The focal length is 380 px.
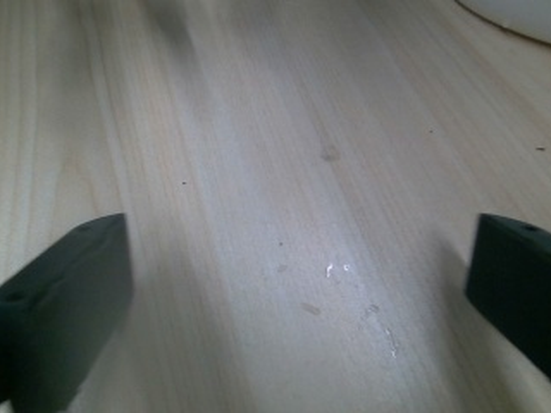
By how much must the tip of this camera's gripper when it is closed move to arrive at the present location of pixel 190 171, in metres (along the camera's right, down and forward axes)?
(-0.032, -0.017, 0.003)

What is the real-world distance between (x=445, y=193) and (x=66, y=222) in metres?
0.112

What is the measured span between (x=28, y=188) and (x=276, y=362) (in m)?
0.090

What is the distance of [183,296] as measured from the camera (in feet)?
0.321

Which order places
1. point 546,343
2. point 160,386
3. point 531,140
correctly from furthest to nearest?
point 531,140 > point 160,386 > point 546,343

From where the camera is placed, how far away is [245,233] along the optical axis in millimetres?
106

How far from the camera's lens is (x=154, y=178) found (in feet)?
0.374

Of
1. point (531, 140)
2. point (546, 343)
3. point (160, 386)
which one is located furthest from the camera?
point (531, 140)

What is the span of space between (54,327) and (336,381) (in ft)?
0.207

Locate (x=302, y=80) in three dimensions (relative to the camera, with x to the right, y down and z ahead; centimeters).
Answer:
(0.9, -4.5, 13.3)

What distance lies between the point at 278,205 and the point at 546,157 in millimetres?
87

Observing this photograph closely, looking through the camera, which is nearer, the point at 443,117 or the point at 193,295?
the point at 193,295

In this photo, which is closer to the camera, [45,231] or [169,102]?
[45,231]

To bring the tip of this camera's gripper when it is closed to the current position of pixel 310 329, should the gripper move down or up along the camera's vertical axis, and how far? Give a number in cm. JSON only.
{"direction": "down", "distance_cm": 2.5}

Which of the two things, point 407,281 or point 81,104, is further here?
point 81,104

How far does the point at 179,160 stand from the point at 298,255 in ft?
0.157

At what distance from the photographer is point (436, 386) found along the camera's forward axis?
0.294 feet

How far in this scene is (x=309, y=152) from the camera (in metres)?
0.119

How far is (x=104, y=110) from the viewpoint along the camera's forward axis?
12.6 cm

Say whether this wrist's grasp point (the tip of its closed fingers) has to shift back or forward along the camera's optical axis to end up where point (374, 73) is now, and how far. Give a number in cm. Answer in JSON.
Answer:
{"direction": "forward", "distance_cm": 2.3}

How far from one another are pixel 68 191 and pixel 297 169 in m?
0.070

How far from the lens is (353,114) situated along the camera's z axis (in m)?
0.126

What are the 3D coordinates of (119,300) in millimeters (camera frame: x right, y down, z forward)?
(-36, 22, 86)

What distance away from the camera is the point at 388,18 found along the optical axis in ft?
0.489

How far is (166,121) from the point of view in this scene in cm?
12.4

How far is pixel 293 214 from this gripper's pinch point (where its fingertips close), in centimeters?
0.5

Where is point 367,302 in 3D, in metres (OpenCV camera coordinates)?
(0.024, 0.025, 0.098)
